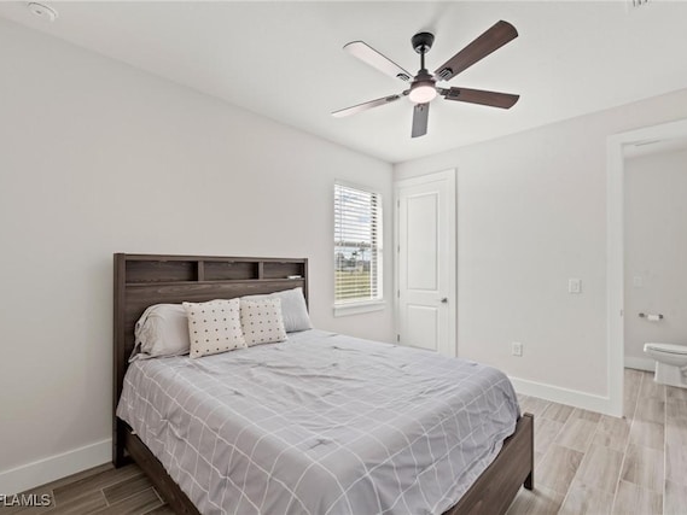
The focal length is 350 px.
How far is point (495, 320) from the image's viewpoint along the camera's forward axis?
372cm

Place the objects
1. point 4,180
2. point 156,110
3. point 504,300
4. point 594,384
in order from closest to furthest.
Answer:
point 4,180, point 156,110, point 594,384, point 504,300

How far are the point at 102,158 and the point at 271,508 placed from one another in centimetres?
236

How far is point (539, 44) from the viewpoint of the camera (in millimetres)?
2136

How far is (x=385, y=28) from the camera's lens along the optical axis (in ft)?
6.70

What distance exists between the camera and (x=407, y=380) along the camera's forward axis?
5.91 ft

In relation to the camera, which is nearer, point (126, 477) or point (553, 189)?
point (126, 477)

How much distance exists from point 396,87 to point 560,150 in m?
1.82

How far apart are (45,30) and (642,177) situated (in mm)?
5972

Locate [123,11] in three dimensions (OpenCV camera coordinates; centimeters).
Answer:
(-122, -138, 197)

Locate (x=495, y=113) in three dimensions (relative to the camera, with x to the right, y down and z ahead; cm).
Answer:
(140, -132, 313)

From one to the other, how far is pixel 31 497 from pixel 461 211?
4182 mm

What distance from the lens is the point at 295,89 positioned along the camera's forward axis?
2763mm

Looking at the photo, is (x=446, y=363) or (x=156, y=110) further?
(x=156, y=110)

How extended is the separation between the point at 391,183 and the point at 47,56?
357 centimetres

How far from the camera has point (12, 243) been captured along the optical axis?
2032 mm

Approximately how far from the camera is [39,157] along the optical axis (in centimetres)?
212

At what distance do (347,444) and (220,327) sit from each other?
1.50 metres

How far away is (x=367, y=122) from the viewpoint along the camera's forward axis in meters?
3.37

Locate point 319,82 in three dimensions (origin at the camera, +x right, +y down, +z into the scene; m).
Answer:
(-0.18, -1.34, 2.65)

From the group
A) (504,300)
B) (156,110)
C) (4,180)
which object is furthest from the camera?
(504,300)

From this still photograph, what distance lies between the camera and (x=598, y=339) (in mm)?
3058
